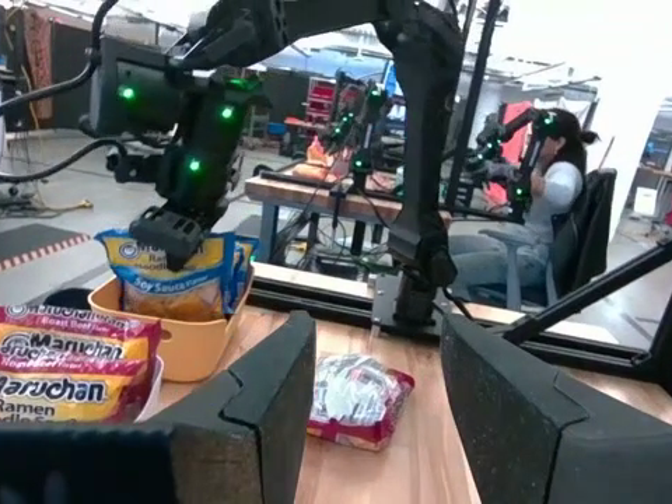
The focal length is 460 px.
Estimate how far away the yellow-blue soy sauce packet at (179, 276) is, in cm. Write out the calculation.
True span: about 12.4 cm
Edges: (115, 274), (232, 278)
Span in the image = sqrt((232 - 115)^2 + (278 - 274)^2) = 117 px
Depth = focal length * true span / span in the image = 460 * 12.4 / 117 = 48.8 cm
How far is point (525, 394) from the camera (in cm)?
6.7
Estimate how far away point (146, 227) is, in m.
0.400
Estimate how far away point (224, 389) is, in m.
0.067
